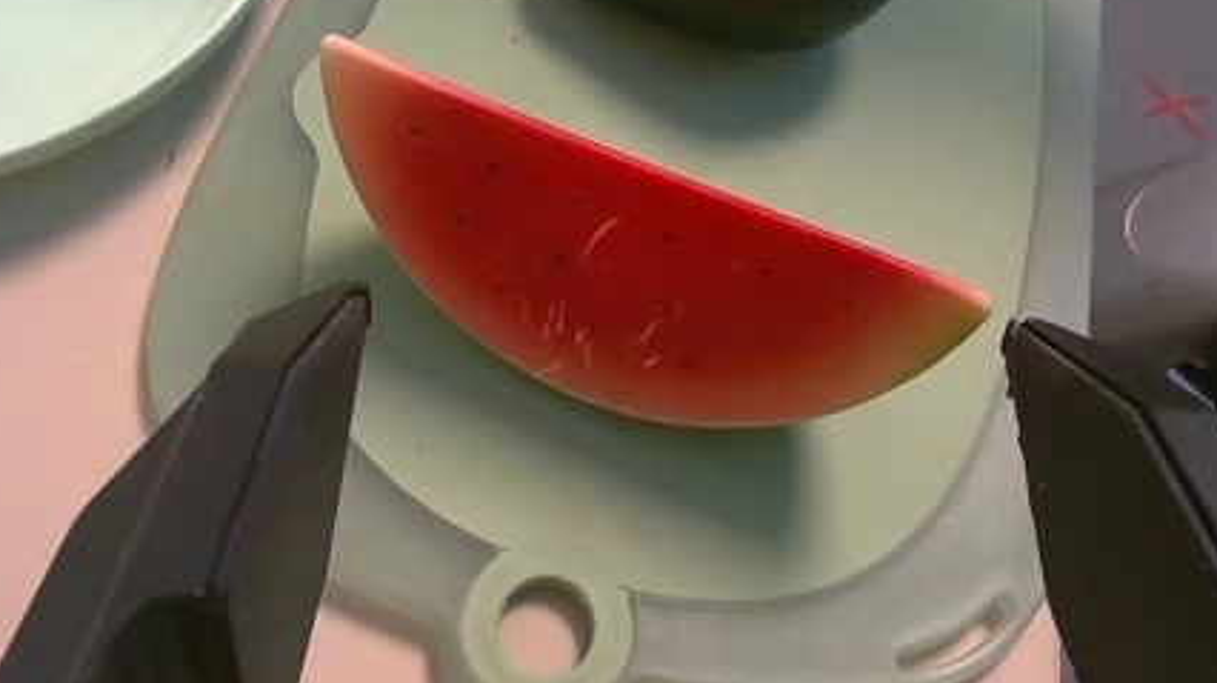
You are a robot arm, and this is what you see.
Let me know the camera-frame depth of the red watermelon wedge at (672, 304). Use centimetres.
Estimated at 19.4 cm.
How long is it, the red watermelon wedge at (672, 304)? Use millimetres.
101 mm.
